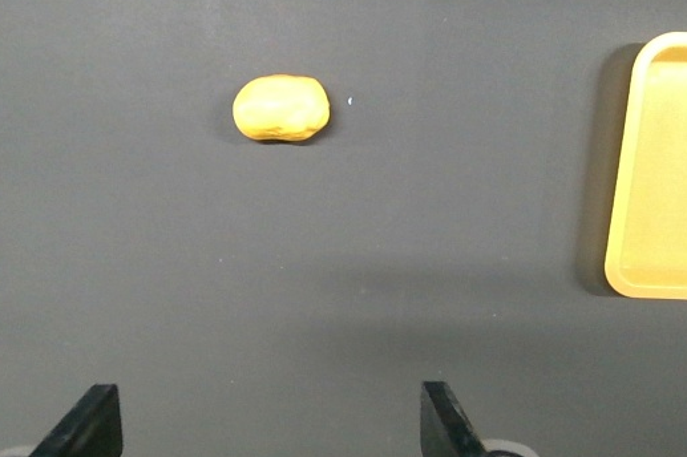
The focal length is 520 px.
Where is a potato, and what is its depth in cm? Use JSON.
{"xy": [281, 109], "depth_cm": 48.6}
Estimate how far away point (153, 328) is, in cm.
58.0
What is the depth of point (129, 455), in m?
0.611
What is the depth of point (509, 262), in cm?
55.4
